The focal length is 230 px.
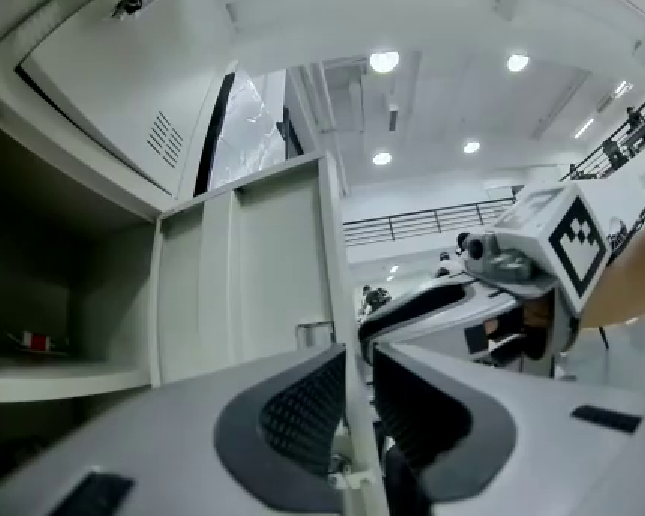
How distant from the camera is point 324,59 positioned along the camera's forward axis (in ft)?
3.495

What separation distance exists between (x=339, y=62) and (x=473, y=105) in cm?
311.0

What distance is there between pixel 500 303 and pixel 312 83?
14.019ft

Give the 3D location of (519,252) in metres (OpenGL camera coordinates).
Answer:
(0.136, 0.001, -0.122)

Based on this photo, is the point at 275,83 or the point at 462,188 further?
the point at 462,188

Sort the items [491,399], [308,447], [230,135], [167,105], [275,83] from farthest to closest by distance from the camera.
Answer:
[275,83] > [230,135] > [167,105] > [308,447] > [491,399]

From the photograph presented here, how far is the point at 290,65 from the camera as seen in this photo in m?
1.098

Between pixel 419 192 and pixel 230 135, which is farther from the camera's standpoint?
pixel 419 192

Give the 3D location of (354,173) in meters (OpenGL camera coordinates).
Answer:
(0.846, 2.327, -5.884)

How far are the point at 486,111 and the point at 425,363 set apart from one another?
6.167 m

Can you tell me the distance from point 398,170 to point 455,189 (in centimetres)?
188.7

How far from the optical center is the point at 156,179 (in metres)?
0.260

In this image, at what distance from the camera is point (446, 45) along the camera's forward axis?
90.2cm

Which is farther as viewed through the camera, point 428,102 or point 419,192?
point 419,192

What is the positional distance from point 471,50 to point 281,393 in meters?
1.825

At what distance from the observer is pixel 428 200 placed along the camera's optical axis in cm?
589.9

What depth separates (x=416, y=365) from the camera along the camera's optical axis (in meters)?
0.078

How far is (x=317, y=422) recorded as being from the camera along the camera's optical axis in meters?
0.091

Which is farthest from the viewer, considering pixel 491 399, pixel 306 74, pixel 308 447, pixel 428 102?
pixel 428 102

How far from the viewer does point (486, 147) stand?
15.796ft

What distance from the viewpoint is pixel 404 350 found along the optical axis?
0.308ft

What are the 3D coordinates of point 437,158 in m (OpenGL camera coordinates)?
(3.097, 2.748, -5.326)

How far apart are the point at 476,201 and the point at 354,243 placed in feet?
12.803
